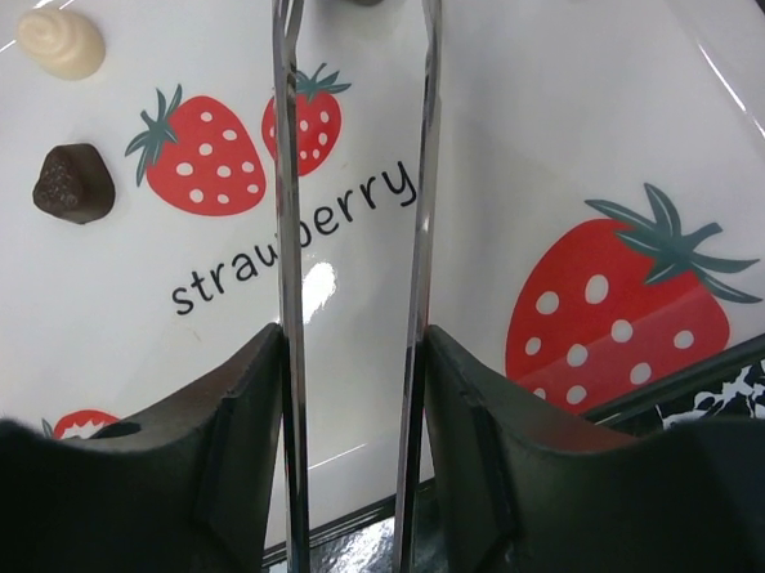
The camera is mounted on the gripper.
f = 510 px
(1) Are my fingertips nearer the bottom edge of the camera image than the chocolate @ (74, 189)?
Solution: Yes.
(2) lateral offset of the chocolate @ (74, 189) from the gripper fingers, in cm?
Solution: 11.1 centimeters to the left or so.
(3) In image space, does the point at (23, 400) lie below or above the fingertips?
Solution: The point at (23, 400) appears below the fingertips in the frame.
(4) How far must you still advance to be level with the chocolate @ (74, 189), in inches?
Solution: The chocolate @ (74, 189) is 2.8 inches ahead.
